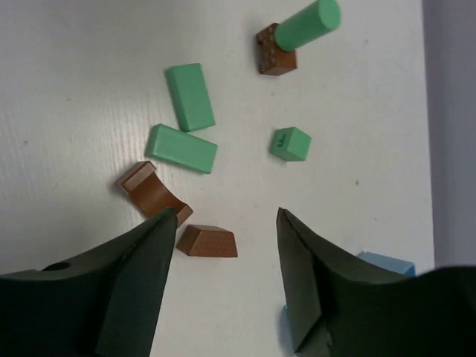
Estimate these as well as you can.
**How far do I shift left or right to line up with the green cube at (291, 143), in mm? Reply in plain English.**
Lining my fingers up with the green cube at (291, 143) takes a sideways move of 63 mm right.

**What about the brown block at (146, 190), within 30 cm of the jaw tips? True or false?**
true

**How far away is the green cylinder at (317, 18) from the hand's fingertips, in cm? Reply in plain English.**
The green cylinder at (317, 18) lies roughly 20.2 cm from the fingertips.

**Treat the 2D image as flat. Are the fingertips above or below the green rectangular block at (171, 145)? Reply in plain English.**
In the 2D image, the fingertips are below the green rectangular block at (171, 145).

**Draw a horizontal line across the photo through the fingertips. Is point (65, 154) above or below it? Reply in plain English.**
In the photo, point (65, 154) is above the fingertips.

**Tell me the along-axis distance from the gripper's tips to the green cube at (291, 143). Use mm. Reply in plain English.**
The approach depth from the fingertips to the green cube at (291, 143) is about 149 mm.

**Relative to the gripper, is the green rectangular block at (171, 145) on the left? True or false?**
true

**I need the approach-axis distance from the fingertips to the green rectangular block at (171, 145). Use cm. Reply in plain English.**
The along-axis distance from the fingertips to the green rectangular block at (171, 145) works out to 10.6 cm.

